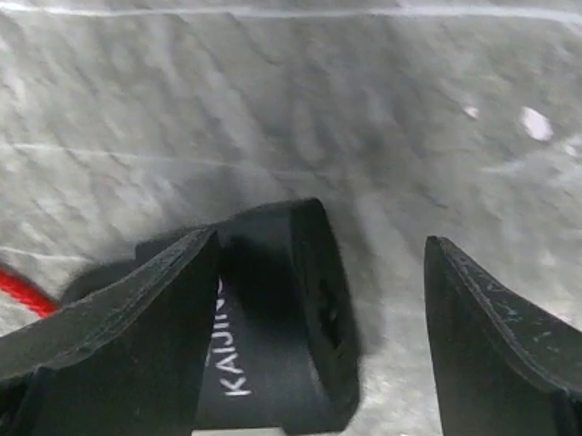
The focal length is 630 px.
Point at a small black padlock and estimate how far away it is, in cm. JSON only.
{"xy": [282, 350], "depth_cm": 14.9}
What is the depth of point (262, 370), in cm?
15.2
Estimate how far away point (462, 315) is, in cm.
10.3
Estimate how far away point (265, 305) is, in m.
0.148
